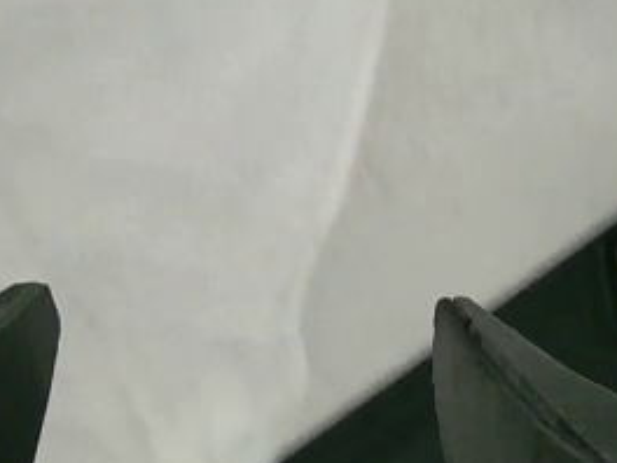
Would you say the spot at pixel (71, 61) is behind the spot at pixel (517, 447), depth-wise, from the camera's view? Answer in JSON.
Answer: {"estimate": true}
Estimate the distance between the camera and the spot at pixel (258, 26). [millimeters] Answer in JSON.
Answer: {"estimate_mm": 357}
Please give distance of the spot at pixel (71, 127) from the spot at pixel (517, 447). [millimeters] Answer in JSON.
Answer: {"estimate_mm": 253}
